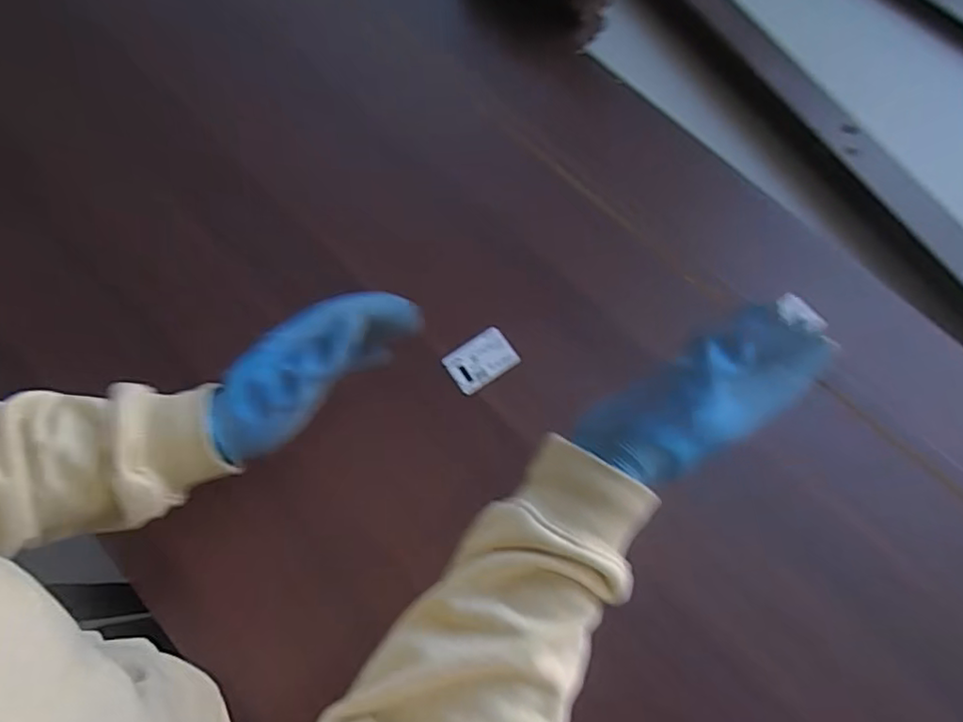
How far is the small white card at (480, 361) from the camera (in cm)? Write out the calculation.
Opposite edges: (453, 380), (509, 342)
Actual size ~ 6.4 cm
Apparent size = sqrt((509 - 453)**2 + (380 - 342)**2) = 68 px
Focal length ~ 600 px
Distance from the camera = focal length * actual size / apparent size = 600 * 6.4 / 68 = 56.5 cm
